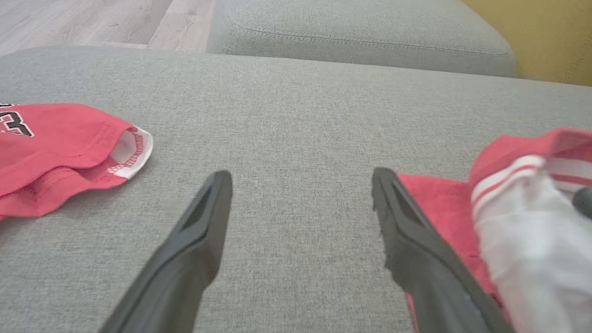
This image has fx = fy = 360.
3D distance between the surface at <399, 246> and the surface at <163, 22>: 1489 mm
range to the surface at <399, 246>: 84 mm
closer one (the surface at <372, 126>, the surface at <485, 307>): The surface at <485, 307>
camera proximity the surface at <163, 22> vs the surface at <156, 209>: The surface at <156, 209>
the surface at <316, 209> depth value: 223 mm
